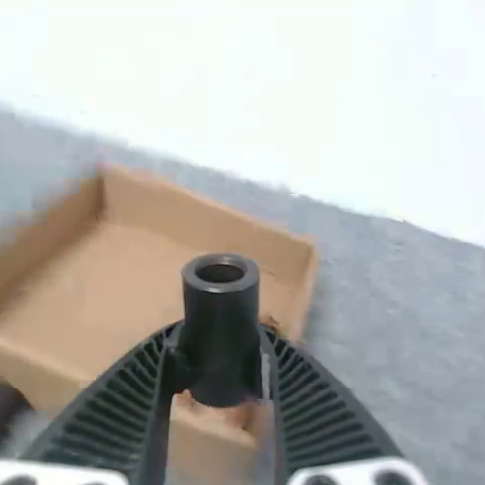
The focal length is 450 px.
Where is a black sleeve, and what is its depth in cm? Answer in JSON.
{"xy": [219, 321], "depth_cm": 10.4}
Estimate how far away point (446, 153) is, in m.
0.389
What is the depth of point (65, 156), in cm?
39.6
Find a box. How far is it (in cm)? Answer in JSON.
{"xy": [211, 219], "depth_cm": 30.4}
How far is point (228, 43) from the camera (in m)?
0.369
